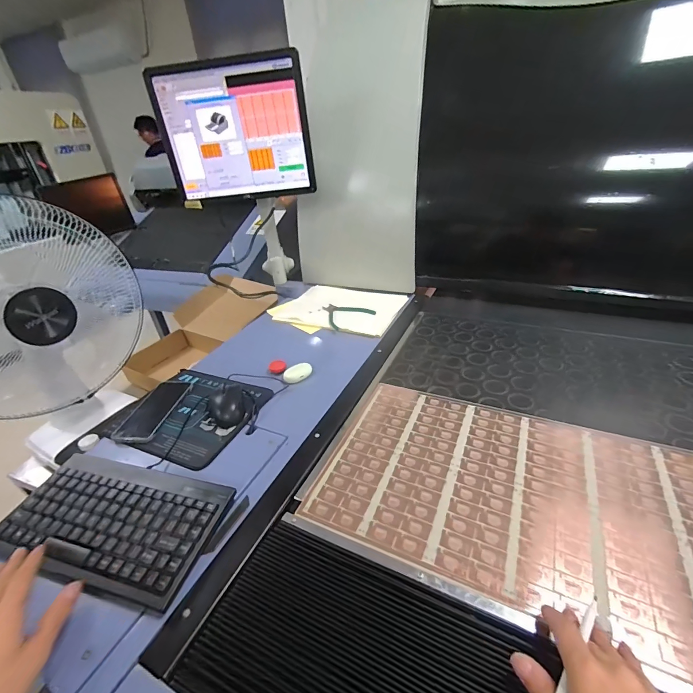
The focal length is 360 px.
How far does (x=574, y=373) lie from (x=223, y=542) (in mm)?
656

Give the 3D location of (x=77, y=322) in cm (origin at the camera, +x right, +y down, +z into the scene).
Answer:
(-63.8, -5.8, 84.8)

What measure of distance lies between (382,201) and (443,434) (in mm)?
701

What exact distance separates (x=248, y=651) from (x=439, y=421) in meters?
0.39

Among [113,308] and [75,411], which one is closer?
[113,308]

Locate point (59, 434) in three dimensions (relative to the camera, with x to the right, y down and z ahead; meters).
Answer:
(-0.816, 0.251, 1.019)

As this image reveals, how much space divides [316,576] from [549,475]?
335mm

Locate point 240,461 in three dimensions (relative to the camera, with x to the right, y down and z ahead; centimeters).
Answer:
(-16.7, 18.0, 56.0)

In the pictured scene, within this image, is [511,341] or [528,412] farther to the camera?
[511,341]

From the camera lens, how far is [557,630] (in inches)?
12.29

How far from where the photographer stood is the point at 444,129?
3.955 ft

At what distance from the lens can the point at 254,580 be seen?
1.343 feet

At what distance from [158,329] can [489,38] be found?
2.22 metres

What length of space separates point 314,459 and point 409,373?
0.892 feet

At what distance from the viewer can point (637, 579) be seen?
1.234ft

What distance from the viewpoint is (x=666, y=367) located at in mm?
666

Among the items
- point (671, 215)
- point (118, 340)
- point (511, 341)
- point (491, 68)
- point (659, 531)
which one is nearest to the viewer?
point (659, 531)

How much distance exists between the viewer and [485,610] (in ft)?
1.20

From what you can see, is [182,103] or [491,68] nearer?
[182,103]

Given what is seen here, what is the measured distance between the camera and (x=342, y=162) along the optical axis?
100.8cm

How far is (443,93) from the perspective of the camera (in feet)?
3.66

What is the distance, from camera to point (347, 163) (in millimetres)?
1008

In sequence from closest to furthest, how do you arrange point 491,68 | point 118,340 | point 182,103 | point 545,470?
point 545,470 → point 182,103 → point 118,340 → point 491,68
